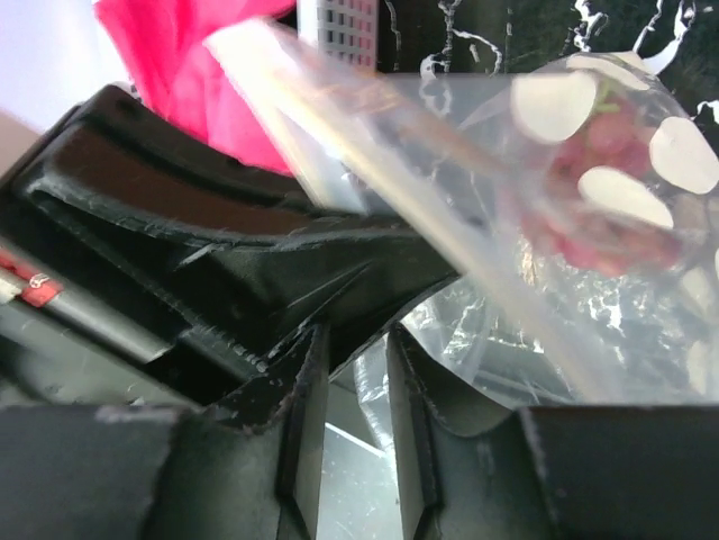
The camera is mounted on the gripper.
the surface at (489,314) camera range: 13 inches
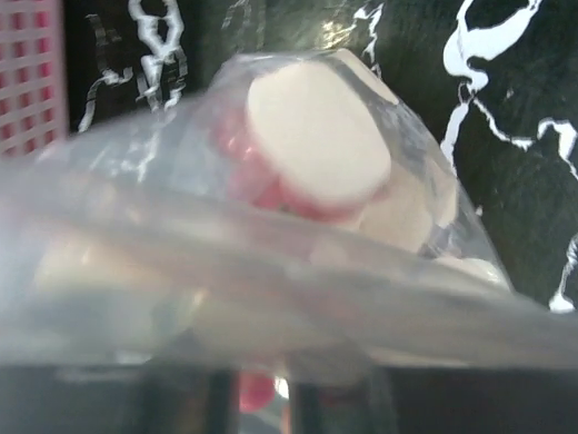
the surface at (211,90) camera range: 7 inches
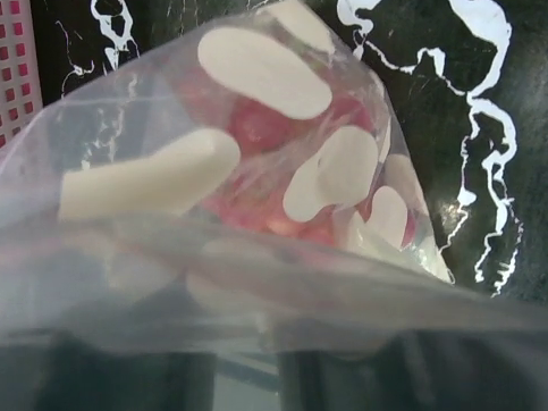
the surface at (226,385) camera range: 12 inches
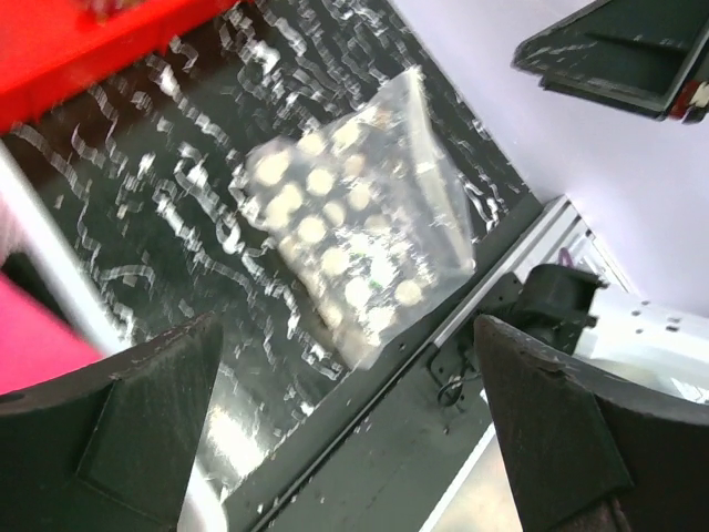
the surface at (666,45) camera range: 8 inches
